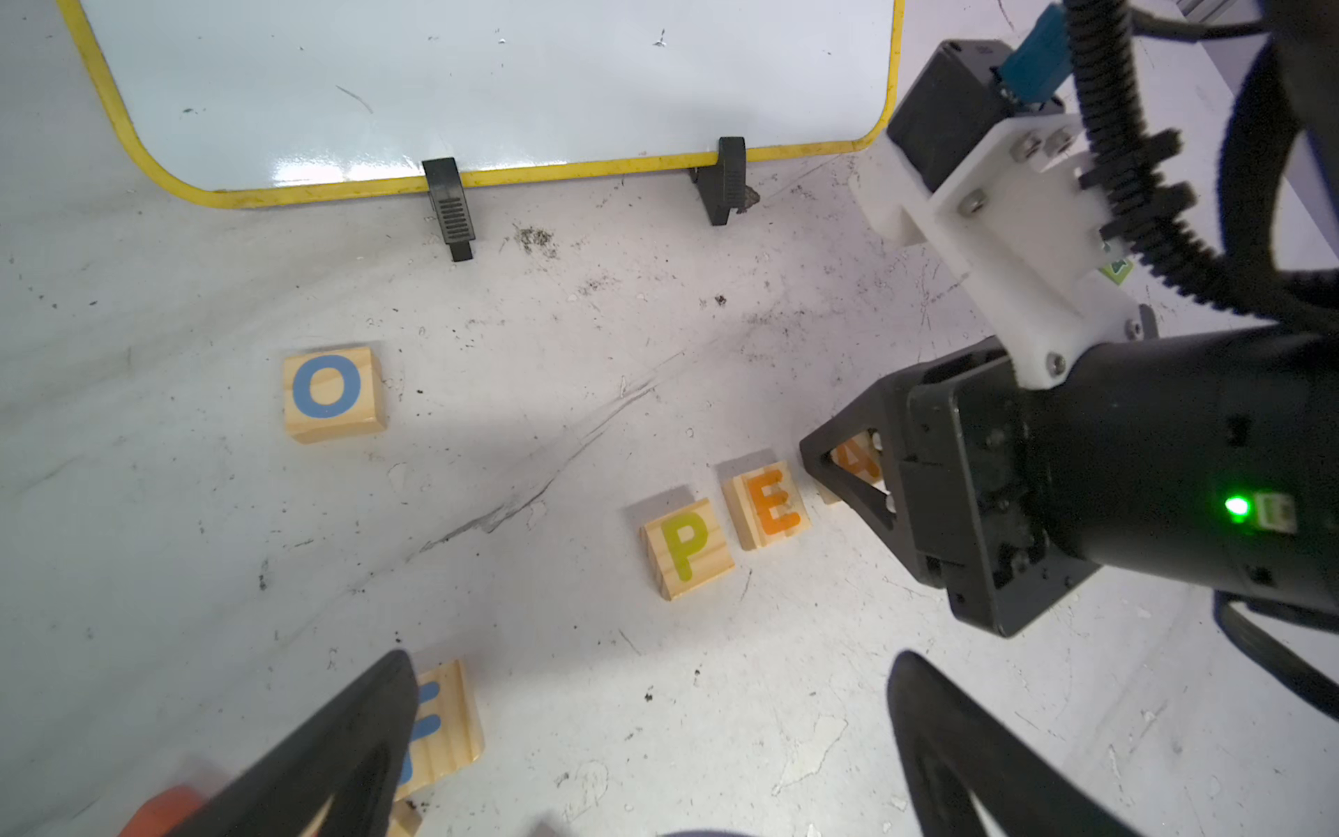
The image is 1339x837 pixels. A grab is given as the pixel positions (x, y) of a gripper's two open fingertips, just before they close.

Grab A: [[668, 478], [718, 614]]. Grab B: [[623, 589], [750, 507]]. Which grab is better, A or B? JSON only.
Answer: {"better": "A", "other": "blocked"}

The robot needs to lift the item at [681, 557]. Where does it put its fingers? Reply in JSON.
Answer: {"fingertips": [[670, 667], [693, 450]]}

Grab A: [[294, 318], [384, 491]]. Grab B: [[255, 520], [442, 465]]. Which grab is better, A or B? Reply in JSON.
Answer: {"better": "A", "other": "misses"}

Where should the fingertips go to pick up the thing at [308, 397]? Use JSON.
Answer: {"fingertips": [[263, 412], [413, 390]]}

